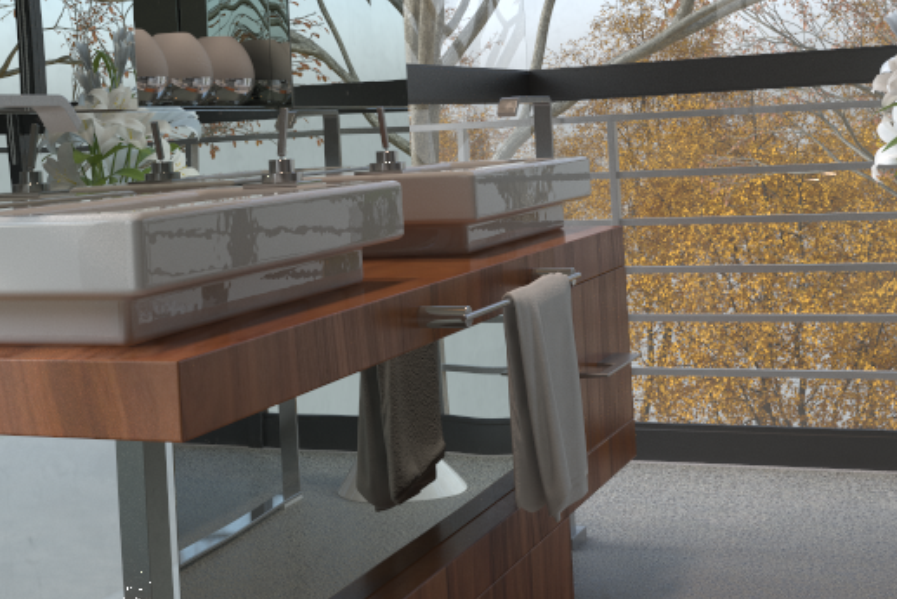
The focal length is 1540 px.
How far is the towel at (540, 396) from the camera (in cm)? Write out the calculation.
Edges: (539, 276), (558, 520)
Real span ≈ 38.4 cm
Span in pixels = √((558 - 539)² + (520 - 276)²) = 245 px
Depth = focal length × real span / span in pixels = 1540 × 38.4 / 245 = 241.4 cm
